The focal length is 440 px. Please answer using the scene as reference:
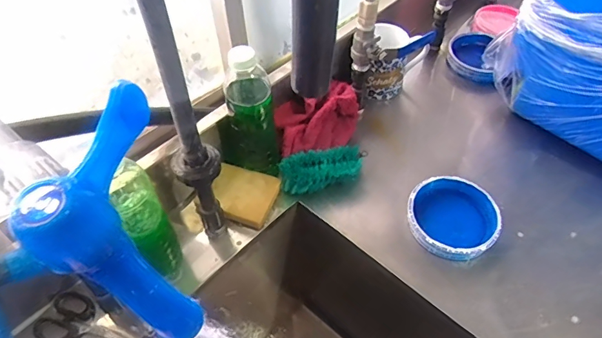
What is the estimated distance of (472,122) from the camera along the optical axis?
2.587 feet

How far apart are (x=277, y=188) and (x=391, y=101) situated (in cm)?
30.2

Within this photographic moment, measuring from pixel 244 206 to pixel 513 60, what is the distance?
48.0 centimetres

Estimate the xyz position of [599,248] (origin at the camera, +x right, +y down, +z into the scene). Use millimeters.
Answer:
(406, 109, 575)

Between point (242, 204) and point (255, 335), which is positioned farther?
point (255, 335)

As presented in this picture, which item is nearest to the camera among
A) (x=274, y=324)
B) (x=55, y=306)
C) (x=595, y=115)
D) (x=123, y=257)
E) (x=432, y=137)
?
(x=123, y=257)

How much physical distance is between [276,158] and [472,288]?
0.32 m

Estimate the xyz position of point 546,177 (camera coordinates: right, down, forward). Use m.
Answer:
(0.378, 0.013, 0.654)

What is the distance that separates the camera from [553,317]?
0.52 meters

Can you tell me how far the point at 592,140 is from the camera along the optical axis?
2.071 feet

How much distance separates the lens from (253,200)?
1.976 ft

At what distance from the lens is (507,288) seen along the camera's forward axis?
0.54 metres

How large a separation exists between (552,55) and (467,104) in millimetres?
213

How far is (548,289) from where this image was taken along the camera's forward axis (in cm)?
54.5

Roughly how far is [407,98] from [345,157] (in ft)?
0.81

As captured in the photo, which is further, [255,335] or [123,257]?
[255,335]

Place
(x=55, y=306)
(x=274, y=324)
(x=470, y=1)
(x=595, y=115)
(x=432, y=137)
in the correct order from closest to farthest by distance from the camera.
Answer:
(x=55, y=306) → (x=595, y=115) → (x=432, y=137) → (x=274, y=324) → (x=470, y=1)

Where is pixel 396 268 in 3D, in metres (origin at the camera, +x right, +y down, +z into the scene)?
(0.124, 0.128, 0.558)

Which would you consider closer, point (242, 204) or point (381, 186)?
point (242, 204)

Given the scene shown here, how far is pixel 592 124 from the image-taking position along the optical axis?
614 millimetres

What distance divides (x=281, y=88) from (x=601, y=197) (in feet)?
1.66

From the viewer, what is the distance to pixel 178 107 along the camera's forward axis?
16.77 inches

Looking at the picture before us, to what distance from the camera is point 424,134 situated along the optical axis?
2.597 feet
